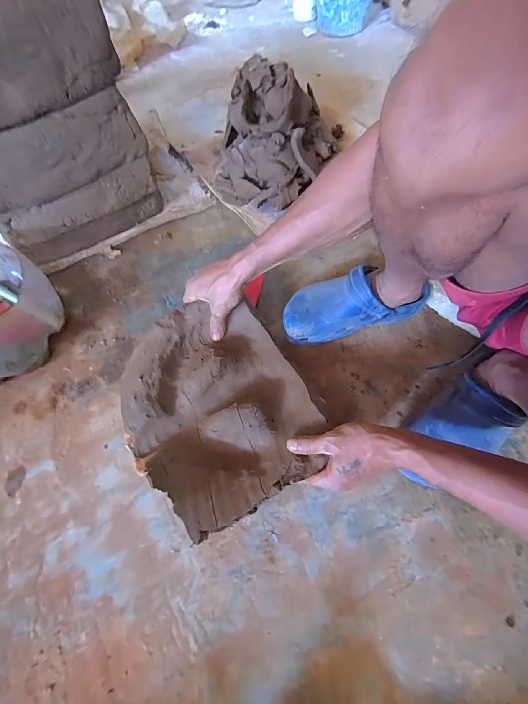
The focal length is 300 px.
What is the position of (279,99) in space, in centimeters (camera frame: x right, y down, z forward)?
(3.2, -50.9, 60.9)

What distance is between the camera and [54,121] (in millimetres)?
445

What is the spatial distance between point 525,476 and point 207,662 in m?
0.405

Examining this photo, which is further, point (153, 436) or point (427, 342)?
point (427, 342)

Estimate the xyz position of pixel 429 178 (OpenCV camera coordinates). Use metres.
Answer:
(0.084, -0.088, 0.153)

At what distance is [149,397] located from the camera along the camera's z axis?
1.440 ft

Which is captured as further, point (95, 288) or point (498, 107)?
point (95, 288)

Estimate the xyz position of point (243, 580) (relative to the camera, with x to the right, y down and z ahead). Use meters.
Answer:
(-0.026, 0.294, 0.387)

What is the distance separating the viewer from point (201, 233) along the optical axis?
0.662 meters

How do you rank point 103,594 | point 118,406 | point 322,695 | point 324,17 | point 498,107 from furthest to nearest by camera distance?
point 324,17 → point 118,406 → point 103,594 → point 322,695 → point 498,107

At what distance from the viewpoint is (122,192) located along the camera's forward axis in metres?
0.579

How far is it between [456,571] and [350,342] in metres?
0.344

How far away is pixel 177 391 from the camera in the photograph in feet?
1.505

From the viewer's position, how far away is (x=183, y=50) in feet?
3.355

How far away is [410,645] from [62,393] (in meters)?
0.602

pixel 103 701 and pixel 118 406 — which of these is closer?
pixel 103 701

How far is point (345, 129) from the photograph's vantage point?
792 millimetres

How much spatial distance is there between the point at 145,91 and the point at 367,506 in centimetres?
123.1

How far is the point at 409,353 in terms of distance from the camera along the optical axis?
0.518 m

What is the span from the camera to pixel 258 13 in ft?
3.804

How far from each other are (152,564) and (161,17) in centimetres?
174.9

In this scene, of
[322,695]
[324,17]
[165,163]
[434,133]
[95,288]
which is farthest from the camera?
[324,17]

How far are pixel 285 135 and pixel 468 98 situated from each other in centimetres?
61.2
